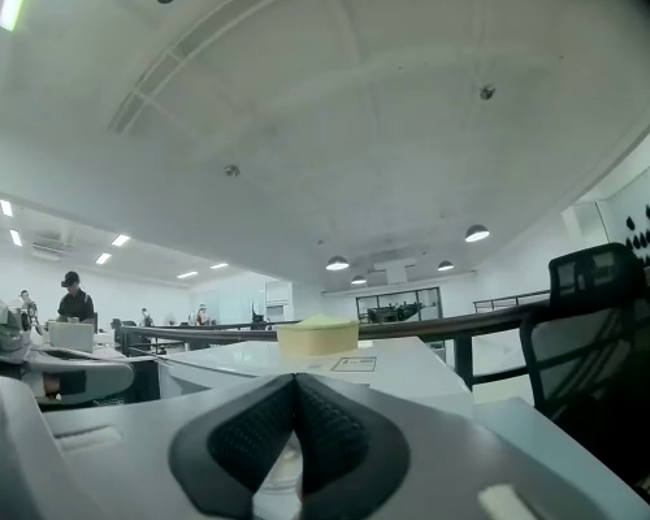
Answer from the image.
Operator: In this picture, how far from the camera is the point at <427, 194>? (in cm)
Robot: 425.9 centimetres from the camera.
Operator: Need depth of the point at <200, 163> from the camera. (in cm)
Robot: Its depth is about 296.4 centimetres.
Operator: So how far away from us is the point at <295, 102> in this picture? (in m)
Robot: The depth is 2.379 metres.
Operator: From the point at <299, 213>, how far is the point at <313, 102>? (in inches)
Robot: Around 100.3 inches.
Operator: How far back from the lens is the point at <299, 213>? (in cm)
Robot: 465.1 centimetres, roughly.
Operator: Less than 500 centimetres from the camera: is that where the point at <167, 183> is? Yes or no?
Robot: yes
